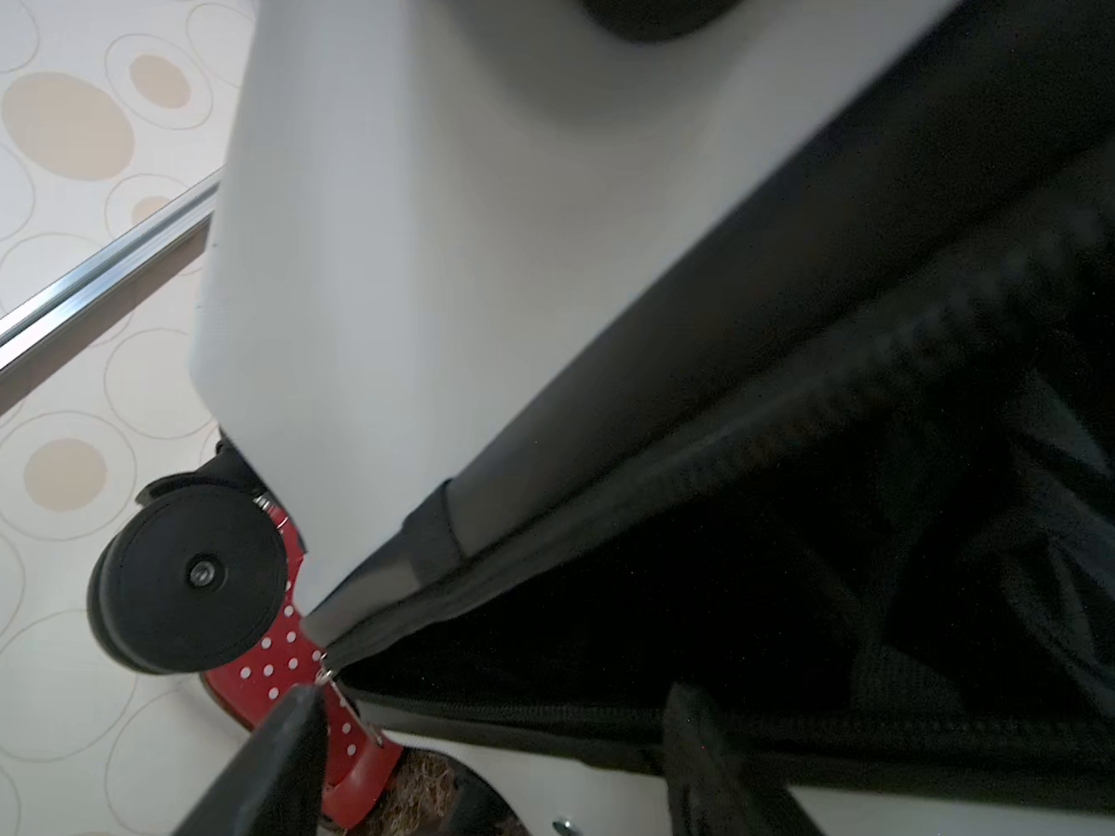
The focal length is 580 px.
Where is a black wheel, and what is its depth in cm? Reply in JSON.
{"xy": [187, 584], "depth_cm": 19.7}
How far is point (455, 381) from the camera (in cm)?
9.5
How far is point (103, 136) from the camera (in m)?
0.59
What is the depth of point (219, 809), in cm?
6.7
